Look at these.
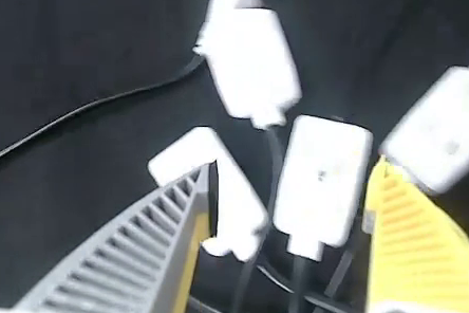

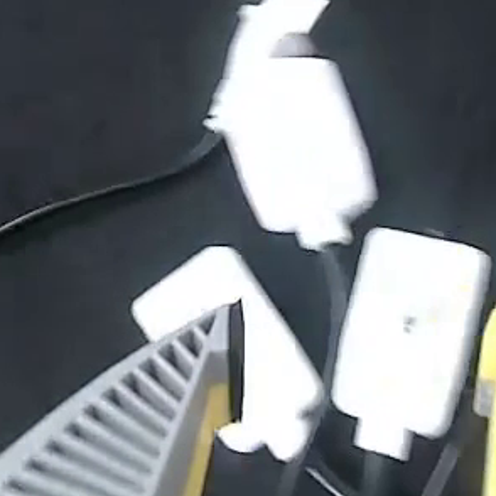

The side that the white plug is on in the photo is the right.
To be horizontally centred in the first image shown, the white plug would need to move left.
